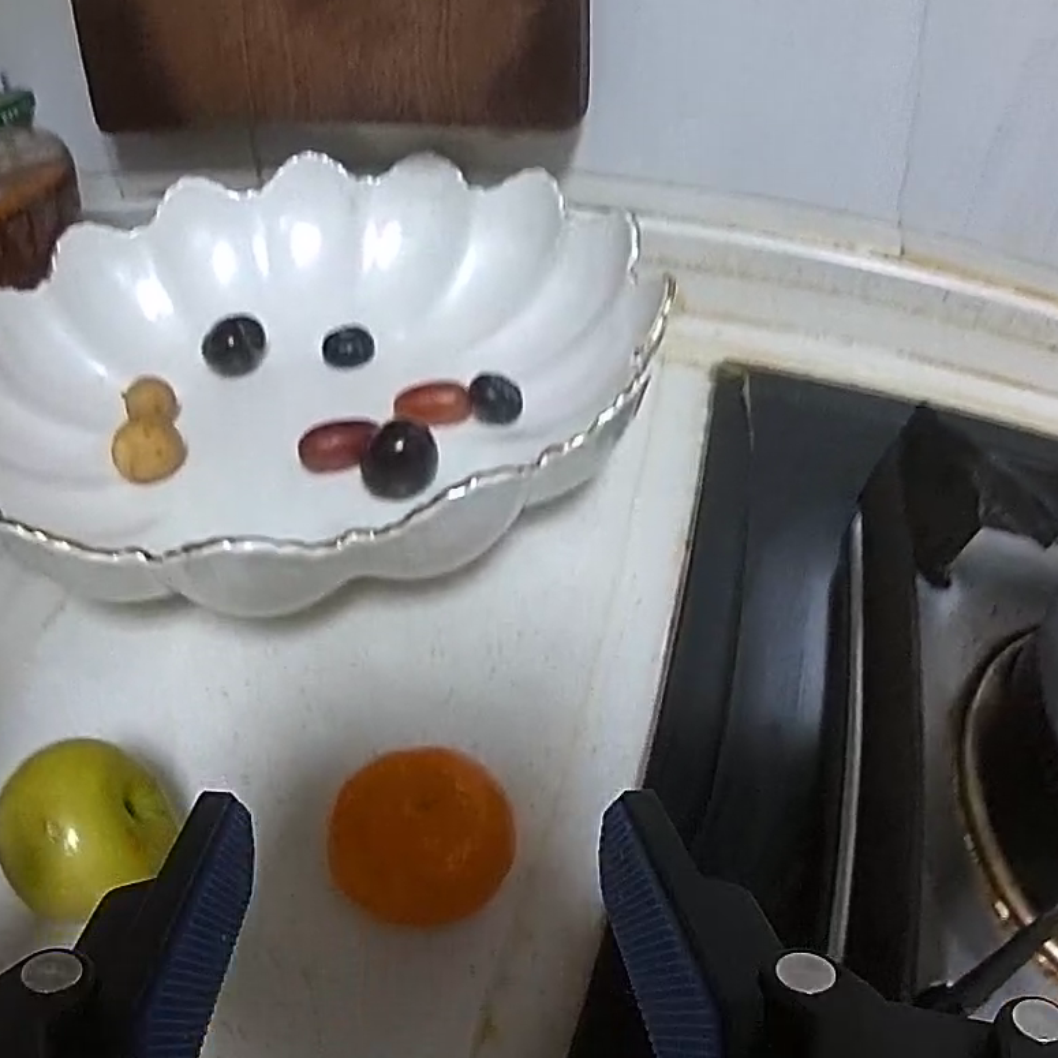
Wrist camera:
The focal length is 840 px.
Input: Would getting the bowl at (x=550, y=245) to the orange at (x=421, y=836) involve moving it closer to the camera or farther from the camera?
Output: closer
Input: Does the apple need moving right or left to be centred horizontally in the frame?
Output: right
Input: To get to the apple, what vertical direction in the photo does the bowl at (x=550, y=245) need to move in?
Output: down
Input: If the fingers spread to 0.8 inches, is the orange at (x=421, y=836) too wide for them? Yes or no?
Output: yes
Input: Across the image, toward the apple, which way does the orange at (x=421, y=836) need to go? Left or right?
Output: left
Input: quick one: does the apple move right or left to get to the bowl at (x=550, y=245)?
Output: right
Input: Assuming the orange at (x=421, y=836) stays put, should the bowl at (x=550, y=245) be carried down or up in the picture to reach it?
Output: down
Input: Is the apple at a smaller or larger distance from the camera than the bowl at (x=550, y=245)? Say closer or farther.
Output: closer
